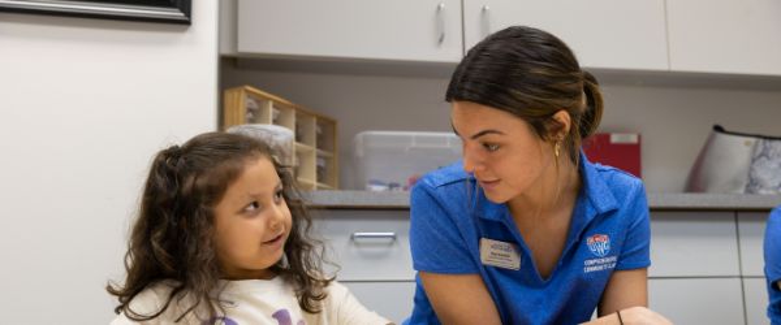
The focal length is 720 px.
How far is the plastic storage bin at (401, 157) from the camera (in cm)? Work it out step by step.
Endpoints: (354, 156), (460, 156)
Real size ≈ 34.9 cm
Size in pixels = 460 − 354 = 106 px
Distance from the camera = focal length × real size ÷ size in pixels = 720 × 34.9 ÷ 106 = 237.1 cm
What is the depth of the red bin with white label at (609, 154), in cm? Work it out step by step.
Endpoints: (584, 151), (641, 151)
Real size ≈ 21.3 cm
Size in pixels = 641 − 584 = 57 px
Distance from the camera = focal length × real size ÷ size in pixels = 720 × 21.3 ÷ 57 = 269.1 cm
